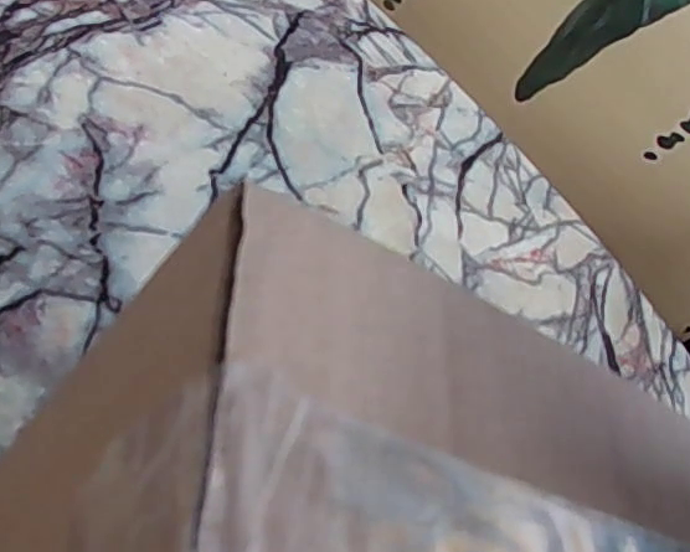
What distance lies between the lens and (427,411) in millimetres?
127

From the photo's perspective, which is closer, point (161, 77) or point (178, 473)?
point (178, 473)

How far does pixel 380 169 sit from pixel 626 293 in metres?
0.245

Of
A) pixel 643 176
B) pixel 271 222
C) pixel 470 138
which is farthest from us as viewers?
pixel 643 176

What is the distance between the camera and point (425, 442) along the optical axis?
124mm

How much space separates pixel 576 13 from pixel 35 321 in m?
0.476

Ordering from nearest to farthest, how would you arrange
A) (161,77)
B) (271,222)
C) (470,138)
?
1. (271,222)
2. (161,77)
3. (470,138)

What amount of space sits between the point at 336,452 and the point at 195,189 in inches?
10.58

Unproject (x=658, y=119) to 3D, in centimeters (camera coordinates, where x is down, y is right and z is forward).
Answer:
(-12.3, 24.9, 60.5)

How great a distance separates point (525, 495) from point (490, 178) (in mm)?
433

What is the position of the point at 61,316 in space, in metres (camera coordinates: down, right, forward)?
(0.014, -0.101, 0.286)

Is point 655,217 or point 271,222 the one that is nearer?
point 271,222

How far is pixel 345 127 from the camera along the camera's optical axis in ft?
1.529

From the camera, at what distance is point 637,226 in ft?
2.149

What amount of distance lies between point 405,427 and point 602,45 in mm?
547

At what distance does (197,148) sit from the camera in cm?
37.9

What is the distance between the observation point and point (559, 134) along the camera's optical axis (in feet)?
2.114

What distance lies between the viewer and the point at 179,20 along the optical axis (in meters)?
0.427

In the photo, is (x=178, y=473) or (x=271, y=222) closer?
(x=178, y=473)

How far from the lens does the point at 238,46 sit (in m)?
0.448

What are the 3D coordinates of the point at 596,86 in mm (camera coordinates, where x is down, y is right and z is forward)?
(-147, 200, 612)

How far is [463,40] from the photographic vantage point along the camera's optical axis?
63.5 cm

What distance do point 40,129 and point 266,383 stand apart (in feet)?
0.841
